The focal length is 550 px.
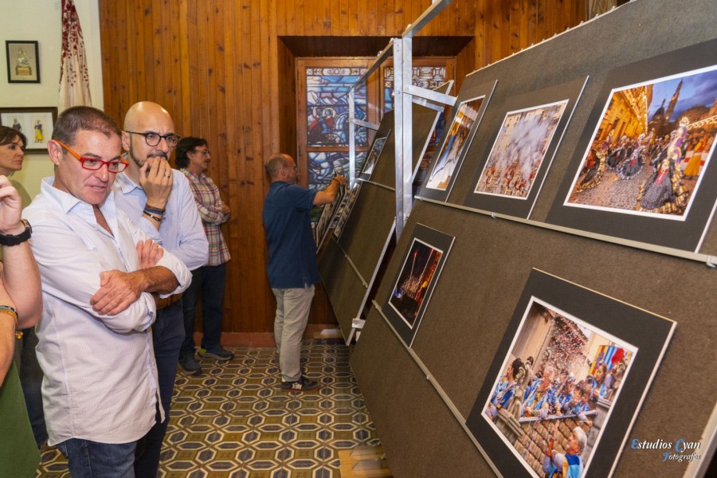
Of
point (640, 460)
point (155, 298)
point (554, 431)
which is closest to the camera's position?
point (640, 460)

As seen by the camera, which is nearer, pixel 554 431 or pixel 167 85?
pixel 554 431

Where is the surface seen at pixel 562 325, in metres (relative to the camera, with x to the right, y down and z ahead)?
(0.41, 0.17, 1.10)

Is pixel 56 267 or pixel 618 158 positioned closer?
pixel 618 158

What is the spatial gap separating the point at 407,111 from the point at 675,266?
2196 mm

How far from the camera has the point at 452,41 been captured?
209 inches

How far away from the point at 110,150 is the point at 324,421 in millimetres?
2680

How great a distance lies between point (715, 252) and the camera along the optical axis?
833 mm

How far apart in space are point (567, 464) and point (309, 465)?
100 inches

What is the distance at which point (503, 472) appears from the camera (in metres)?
1.11

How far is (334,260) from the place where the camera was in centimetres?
441

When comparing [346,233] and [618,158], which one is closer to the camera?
[618,158]

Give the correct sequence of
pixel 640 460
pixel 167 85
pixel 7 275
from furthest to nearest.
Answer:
1. pixel 167 85
2. pixel 7 275
3. pixel 640 460

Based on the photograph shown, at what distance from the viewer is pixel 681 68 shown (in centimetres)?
103

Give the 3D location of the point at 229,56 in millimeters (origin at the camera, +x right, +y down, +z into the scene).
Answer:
(-1231, -1742, 5297)

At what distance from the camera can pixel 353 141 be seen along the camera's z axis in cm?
548

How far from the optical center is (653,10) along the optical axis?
3.85ft

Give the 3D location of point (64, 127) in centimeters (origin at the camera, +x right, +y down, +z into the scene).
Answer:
(-88, -33, 166)

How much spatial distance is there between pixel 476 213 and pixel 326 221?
358cm

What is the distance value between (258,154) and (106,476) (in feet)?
13.1

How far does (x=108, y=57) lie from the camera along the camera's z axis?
17.3 feet

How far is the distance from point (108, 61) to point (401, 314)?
4515 millimetres

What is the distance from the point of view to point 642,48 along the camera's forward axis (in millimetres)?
1178
